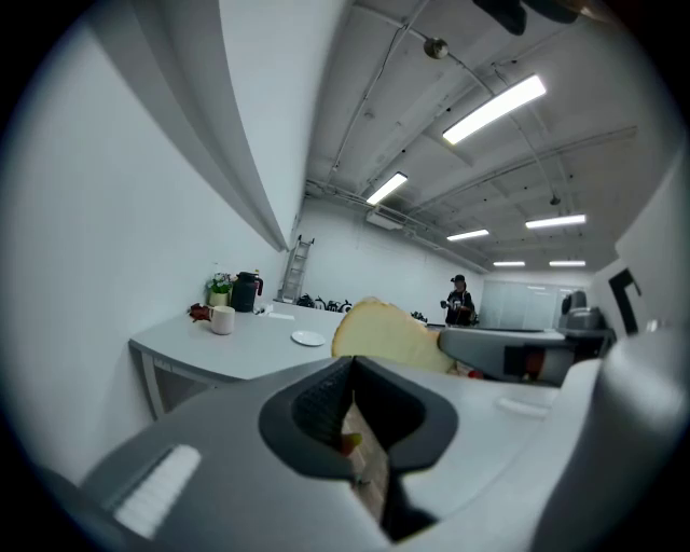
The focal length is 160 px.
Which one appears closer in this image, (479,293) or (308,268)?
(308,268)

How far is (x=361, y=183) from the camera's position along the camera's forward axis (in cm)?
327.4

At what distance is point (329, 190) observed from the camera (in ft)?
11.385

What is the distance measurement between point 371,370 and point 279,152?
1.242 m

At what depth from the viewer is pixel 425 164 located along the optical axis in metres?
2.415

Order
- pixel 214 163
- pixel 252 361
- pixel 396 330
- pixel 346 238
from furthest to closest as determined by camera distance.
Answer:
1. pixel 346 238
2. pixel 214 163
3. pixel 252 361
4. pixel 396 330

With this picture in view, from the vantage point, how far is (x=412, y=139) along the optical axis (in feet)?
5.715

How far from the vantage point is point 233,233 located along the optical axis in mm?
915

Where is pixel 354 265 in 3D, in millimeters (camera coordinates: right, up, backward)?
(186, 287, -4292)

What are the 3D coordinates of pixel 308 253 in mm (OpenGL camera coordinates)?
(-946, 562, -3939)

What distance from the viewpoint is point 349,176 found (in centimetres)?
309.9

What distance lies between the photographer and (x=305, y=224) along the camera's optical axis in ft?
12.895

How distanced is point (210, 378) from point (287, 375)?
45.8 centimetres

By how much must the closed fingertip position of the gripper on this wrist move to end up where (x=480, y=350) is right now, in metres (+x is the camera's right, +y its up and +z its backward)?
(0.092, -0.003, 0.014)

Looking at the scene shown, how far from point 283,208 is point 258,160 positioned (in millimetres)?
1043

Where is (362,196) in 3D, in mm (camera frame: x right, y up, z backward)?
(378, 1939, -3703)

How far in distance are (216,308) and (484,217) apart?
5.482m

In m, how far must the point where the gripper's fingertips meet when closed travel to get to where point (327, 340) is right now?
0.689

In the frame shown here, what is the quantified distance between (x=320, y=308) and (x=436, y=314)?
4.041 m

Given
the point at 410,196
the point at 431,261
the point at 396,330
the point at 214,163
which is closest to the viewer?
the point at 396,330

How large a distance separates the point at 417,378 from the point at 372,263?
175.21 inches

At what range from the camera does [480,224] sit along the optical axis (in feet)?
12.994

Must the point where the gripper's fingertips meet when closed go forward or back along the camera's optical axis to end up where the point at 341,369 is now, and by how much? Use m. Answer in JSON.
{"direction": "back", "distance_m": 0.019}

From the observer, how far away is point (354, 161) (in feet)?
8.562

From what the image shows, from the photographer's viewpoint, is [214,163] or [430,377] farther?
[214,163]

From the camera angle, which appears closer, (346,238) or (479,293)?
(346,238)

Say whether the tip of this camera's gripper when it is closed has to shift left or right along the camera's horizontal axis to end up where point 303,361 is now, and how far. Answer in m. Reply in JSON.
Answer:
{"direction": "left", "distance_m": 0.156}
